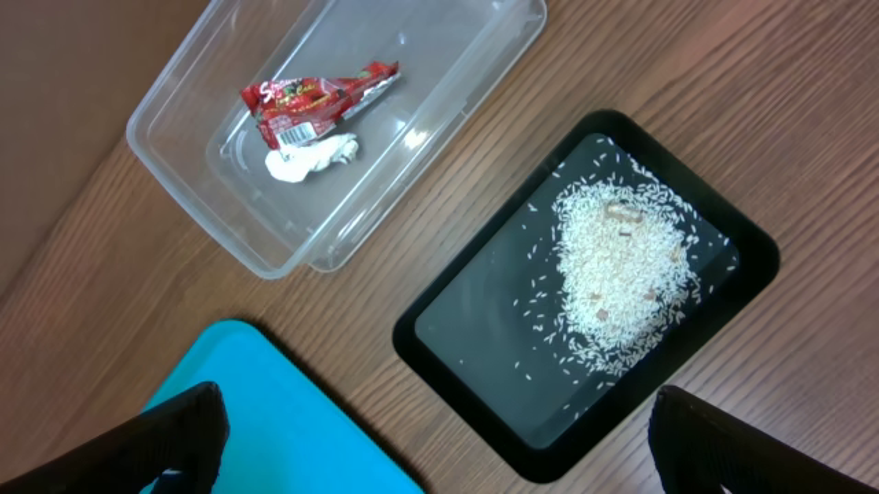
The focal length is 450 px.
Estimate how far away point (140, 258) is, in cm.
48.7
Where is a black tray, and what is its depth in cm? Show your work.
Location: (541, 417)
Edge pixels: (463, 416), (698, 178)
Size in pixels = √((698 − 463)² + (416 − 178)²) = 334 px
Real size ≈ 29.2 cm
Depth = focal length × real size ÷ size in pixels = 450 × 29.2 ÷ 334 = 39.3 cm
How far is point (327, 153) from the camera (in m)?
0.41
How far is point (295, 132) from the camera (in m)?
0.40
